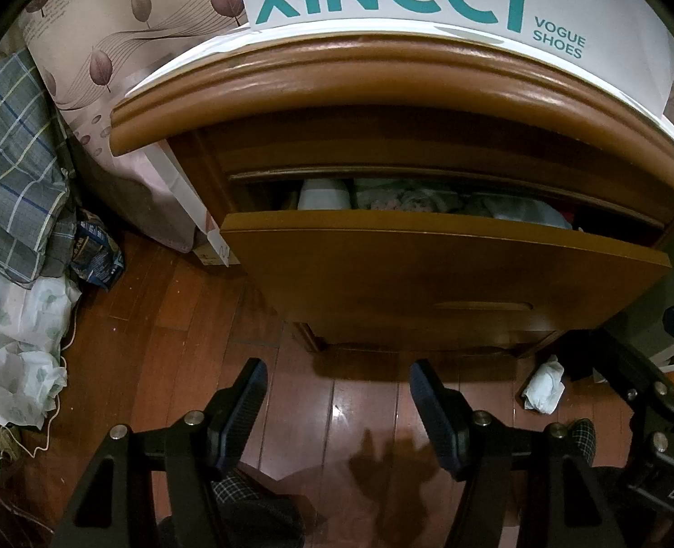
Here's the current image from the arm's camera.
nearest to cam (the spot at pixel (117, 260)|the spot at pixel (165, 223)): The spot at pixel (165, 223).
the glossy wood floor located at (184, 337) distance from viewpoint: 54.5 centimetres.
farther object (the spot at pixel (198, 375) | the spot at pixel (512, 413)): The spot at pixel (198, 375).
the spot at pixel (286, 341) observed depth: 50.0 centimetres.
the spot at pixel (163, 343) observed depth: 54.3 centimetres.
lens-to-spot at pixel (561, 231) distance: 13.2 centimetres.
